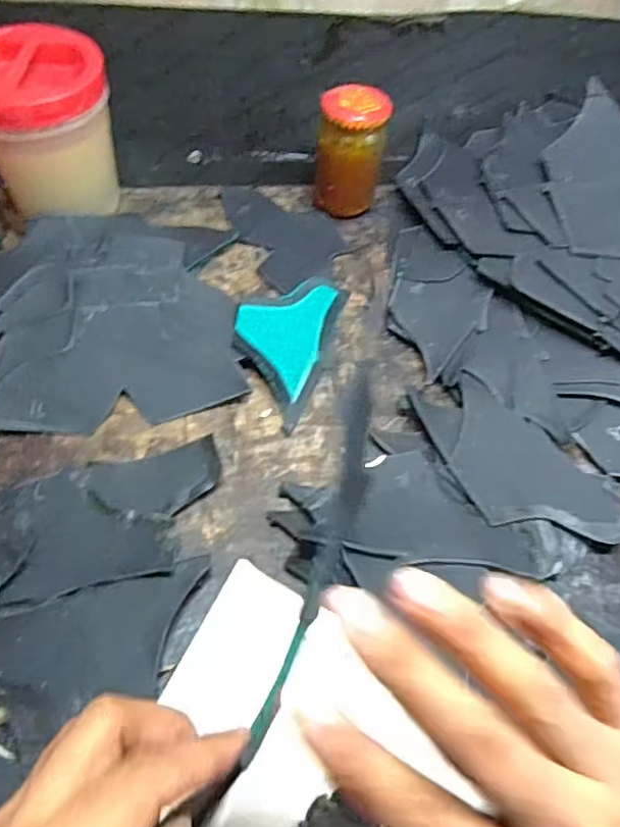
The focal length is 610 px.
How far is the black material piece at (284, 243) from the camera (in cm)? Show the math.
Edges: (228, 187), (293, 291)
Physical size ≈ 11.6 cm
Size in the image = sqrt((293 - 228)^2 + (291 - 187)^2) = 123 px
Depth = focal length * physical size / size in the image = 610 * 11.6 / 123 = 57.5 cm
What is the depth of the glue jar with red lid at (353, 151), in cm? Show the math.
Edges: (357, 83), (347, 219)
Physical size ≈ 12.6 cm
Size in the image = sqrt((357 - 347)^2 + (219 - 83)^2) = 136 px
Depth = focal length * physical size / size in the image = 610 * 12.6 / 136 = 56.5 cm
